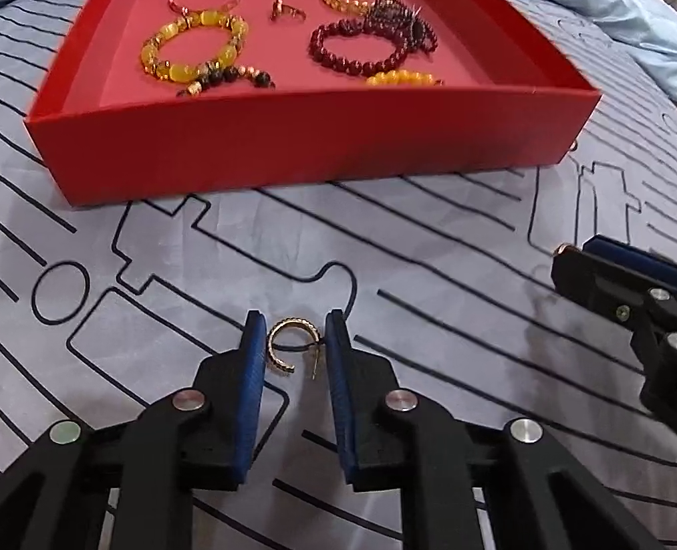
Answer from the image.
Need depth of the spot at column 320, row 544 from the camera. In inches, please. 4.2 inches
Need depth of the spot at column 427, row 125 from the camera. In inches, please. 5.8 inches
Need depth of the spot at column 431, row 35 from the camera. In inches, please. 9.0 inches
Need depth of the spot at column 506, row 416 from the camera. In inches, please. 5.3 inches
